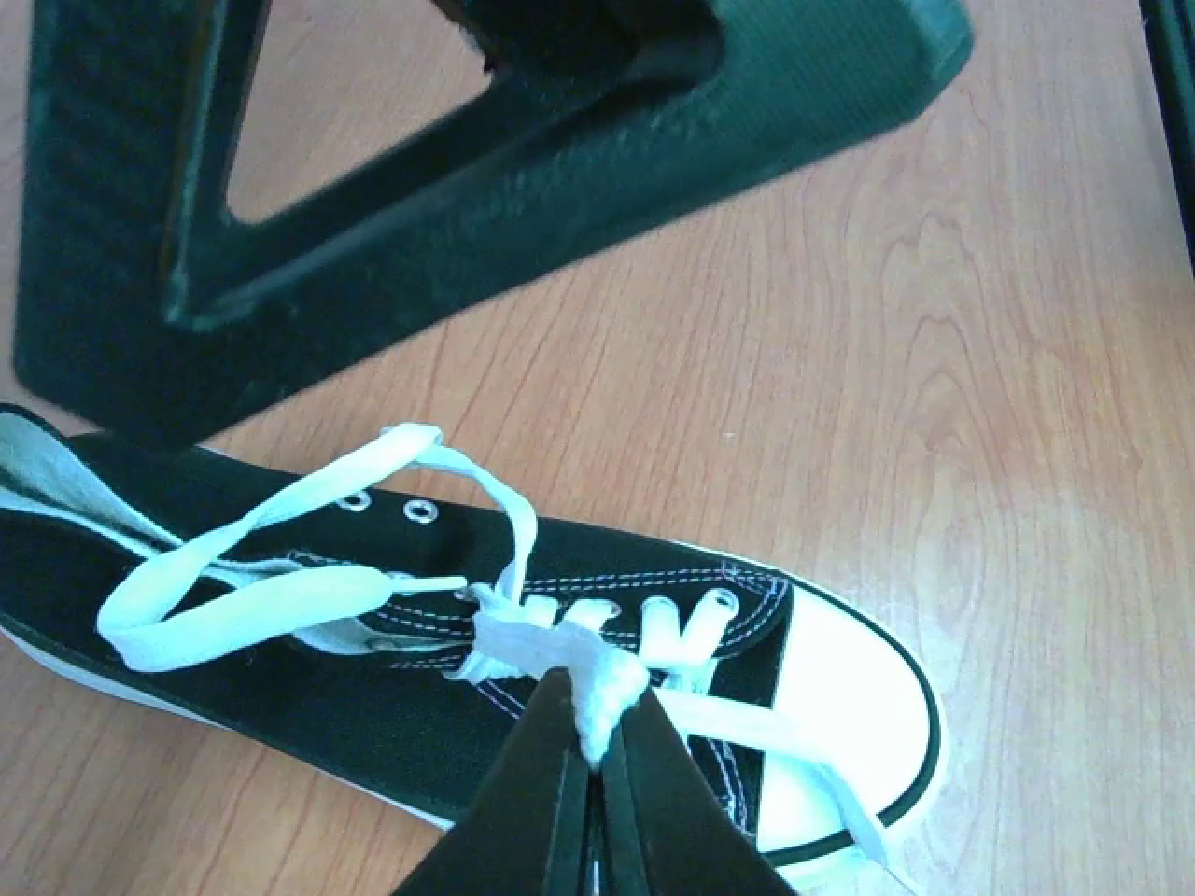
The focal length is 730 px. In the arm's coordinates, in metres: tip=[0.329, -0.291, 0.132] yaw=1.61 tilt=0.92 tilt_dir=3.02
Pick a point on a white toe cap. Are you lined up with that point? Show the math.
White toe cap: pixel (844, 697)
Spot straight below the gripper: (596, 714)
Gap right in the image: about 0.081 m
Gap up in the image: about 0.016 m
Image right, in the arm's axes = (cos(yaw), sin(yaw)) = (cos(1.61), sin(1.61)) = (-0.039, 0.999)
Image up, in the arm's axes = (-sin(yaw), cos(yaw)) = (-0.999, -0.039)
Move = gap right * image right + gap up * image up = 0.081 * (-0.039, 0.999) + 0.016 * (-0.999, -0.039) = (-0.019, 0.080) m
Target = tip + move = (0.329, -0.291) + (-0.019, 0.080) = (0.310, -0.211) m
Length of the move = sqrt((-0.019)^2 + 0.080^2) = 0.082 m
Lined up (within 0.02 m)? 0.082 >= 0.02, so no
